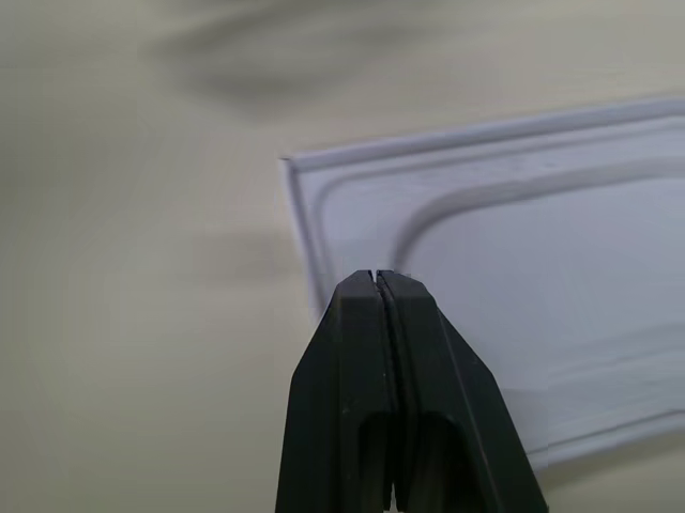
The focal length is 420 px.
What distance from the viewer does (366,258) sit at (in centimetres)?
12.1

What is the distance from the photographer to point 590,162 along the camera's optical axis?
14.5 centimetres

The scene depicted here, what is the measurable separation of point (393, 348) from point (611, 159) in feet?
0.418

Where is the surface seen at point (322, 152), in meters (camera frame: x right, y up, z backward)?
(-0.005, 0.035, -0.144)

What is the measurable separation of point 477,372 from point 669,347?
0.082m

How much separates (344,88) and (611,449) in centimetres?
14.1

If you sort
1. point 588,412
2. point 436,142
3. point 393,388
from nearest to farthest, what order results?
point 393,388
point 588,412
point 436,142

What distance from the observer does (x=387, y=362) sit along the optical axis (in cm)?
6.4

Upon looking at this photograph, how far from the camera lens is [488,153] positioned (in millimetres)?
143

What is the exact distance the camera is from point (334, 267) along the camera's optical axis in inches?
4.72

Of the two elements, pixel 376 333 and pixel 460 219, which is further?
pixel 460 219

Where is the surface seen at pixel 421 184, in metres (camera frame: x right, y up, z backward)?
(0.027, 0.023, -0.135)

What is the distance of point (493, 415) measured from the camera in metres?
0.059

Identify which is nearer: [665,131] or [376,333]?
[376,333]

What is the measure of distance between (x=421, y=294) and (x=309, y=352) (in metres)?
0.024

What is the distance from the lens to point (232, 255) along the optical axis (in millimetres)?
127

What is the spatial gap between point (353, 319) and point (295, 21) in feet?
0.508

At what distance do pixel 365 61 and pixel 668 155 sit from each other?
0.116 meters

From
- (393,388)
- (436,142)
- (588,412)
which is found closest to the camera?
(393,388)

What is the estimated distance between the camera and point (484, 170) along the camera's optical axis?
139 mm

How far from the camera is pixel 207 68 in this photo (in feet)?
0.541

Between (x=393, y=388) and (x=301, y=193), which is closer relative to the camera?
(x=393, y=388)

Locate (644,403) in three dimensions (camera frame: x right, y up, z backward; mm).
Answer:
(78, -37, -105)
